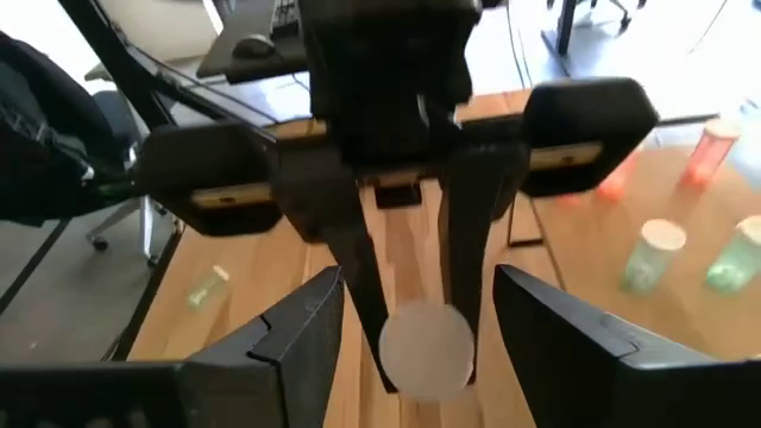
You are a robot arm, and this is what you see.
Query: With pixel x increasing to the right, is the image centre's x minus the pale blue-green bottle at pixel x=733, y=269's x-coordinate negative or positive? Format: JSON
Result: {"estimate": "negative"}
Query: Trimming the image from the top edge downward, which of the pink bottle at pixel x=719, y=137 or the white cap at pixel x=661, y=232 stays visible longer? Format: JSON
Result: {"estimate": "the white cap"}
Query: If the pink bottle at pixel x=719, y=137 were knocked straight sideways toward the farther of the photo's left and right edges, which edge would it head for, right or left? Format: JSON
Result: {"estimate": "left"}
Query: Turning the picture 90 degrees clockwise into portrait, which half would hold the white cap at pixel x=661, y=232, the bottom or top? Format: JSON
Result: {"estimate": "bottom"}
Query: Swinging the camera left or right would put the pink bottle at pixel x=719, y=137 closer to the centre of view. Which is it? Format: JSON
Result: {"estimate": "right"}
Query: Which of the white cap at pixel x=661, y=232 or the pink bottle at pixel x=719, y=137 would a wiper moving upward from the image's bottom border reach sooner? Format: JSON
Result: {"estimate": "the white cap"}
